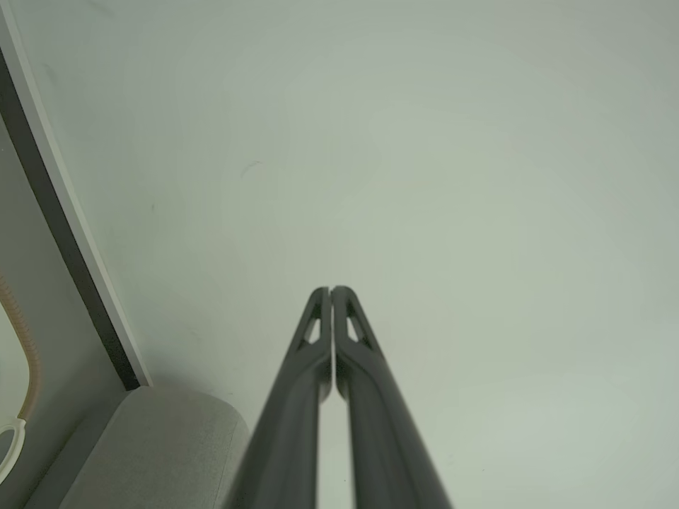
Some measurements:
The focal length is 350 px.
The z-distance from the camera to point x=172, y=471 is 52 centimetres.
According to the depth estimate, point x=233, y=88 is 48 centimetres from the camera.
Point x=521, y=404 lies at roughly 84 centimetres from the camera.
